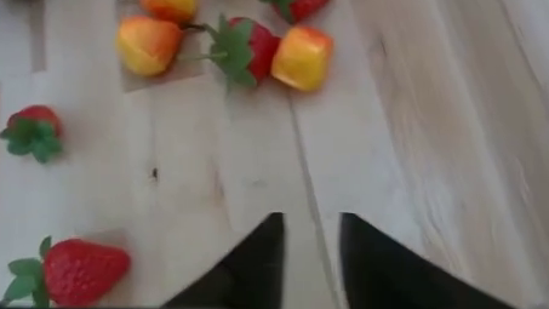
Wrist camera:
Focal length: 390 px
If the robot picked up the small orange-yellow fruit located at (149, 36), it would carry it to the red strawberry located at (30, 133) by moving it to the left in the frame.
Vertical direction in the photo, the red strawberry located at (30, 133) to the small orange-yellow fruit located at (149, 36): up.
